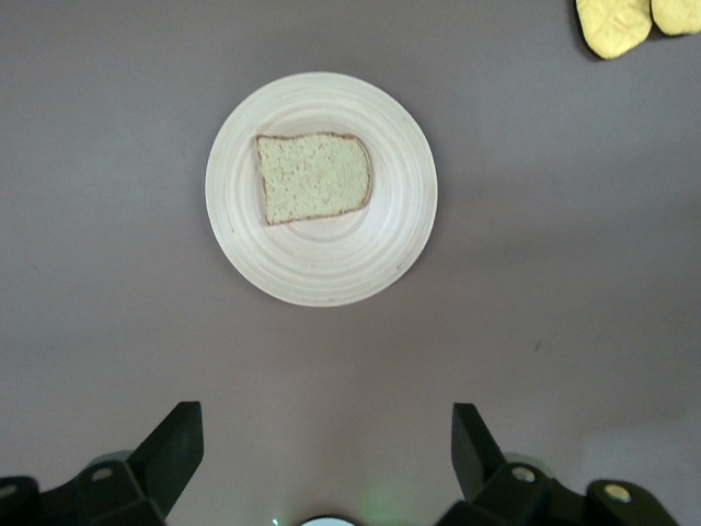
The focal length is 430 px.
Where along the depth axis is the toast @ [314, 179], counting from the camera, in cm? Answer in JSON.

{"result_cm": 55.5}

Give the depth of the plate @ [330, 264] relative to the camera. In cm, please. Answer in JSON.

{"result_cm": 59.2}

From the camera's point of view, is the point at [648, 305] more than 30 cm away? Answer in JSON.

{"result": true}

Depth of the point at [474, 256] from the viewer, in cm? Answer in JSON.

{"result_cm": 62.3}

